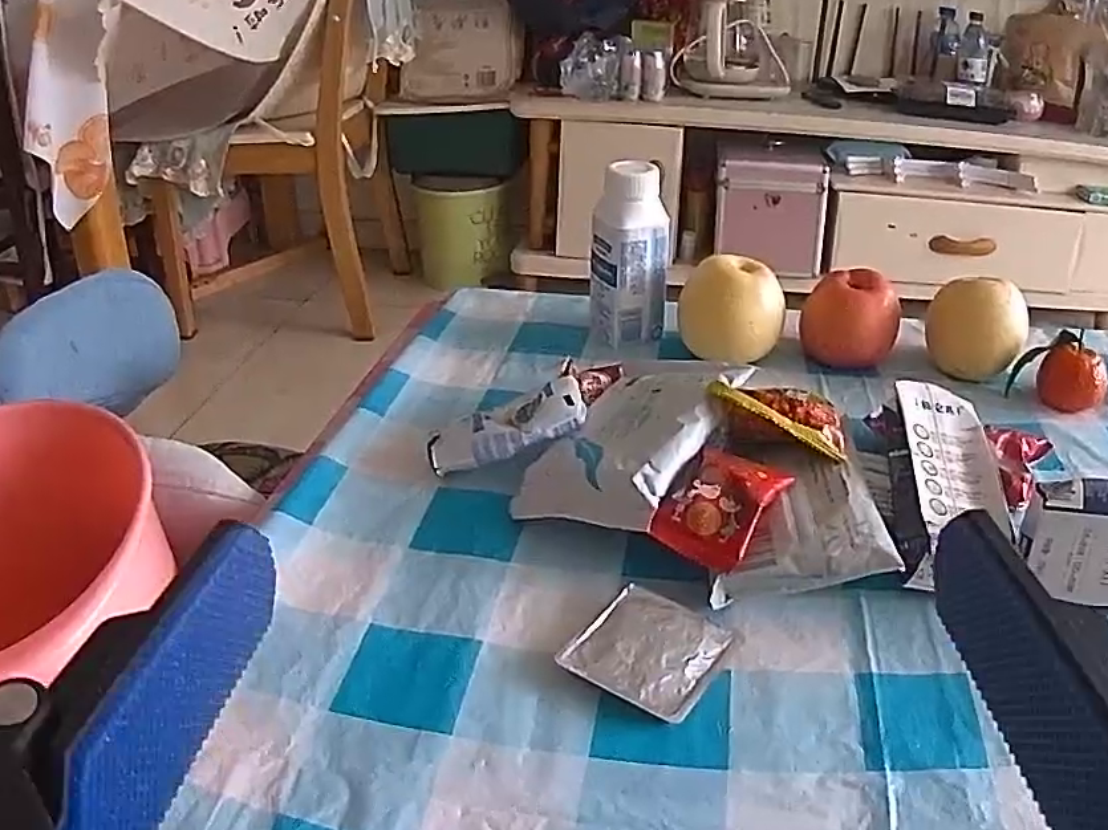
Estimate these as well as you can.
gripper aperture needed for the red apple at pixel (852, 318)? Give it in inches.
3.0 in
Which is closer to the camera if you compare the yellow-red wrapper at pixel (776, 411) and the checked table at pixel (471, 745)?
the checked table
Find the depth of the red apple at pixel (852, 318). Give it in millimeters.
572 mm
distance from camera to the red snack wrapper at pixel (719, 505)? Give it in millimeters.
393 mm
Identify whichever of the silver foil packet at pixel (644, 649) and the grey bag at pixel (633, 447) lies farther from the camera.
the grey bag
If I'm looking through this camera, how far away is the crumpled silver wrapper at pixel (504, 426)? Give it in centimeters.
46.6 cm
